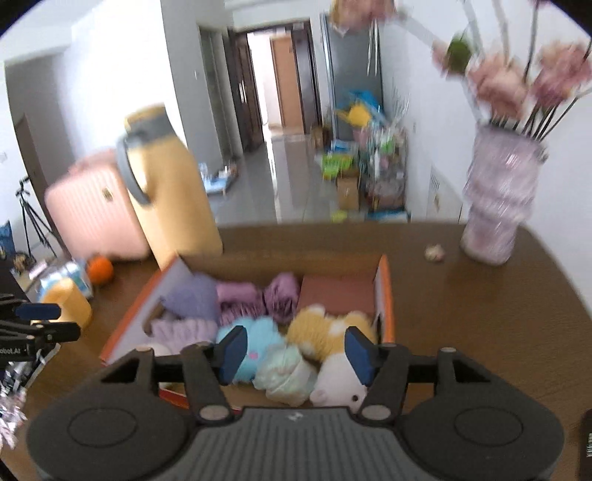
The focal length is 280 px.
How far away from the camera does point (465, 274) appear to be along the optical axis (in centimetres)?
40.7

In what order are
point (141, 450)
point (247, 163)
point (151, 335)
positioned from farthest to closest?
point (247, 163)
point (151, 335)
point (141, 450)

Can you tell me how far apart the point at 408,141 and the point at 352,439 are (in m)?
1.992

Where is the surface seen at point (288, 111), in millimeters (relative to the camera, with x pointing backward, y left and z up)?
(-4277, 154, 2737)

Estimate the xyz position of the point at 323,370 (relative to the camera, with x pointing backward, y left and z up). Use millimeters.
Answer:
(-271, -28, -106)

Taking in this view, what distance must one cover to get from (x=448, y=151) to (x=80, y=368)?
4.729ft

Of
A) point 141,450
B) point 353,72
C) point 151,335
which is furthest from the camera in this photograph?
point 353,72

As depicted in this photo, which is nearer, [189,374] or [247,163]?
[189,374]

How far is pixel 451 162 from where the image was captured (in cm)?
101.7

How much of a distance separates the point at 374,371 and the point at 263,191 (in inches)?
110.70

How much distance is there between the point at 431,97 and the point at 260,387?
1.504 meters

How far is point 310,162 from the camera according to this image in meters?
3.262

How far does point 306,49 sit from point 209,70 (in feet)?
5.483

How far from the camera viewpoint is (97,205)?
1.491 ft

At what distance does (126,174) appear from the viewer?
329 millimetres

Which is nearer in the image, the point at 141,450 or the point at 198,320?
the point at 141,450

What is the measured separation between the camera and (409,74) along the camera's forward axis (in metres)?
1.362

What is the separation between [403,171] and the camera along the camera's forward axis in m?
1.838

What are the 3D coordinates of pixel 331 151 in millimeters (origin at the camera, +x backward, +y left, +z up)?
(-2649, -351, 1189)

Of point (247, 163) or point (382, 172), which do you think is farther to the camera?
point (247, 163)

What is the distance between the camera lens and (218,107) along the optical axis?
3.090 meters

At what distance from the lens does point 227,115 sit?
11.167ft

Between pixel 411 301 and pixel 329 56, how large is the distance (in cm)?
278.8
